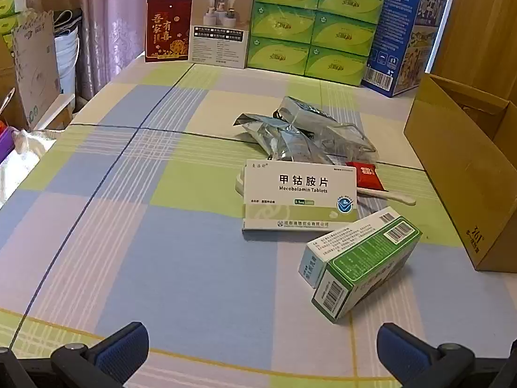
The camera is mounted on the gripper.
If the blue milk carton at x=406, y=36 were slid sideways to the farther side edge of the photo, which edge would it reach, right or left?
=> left
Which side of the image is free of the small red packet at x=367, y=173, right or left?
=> left
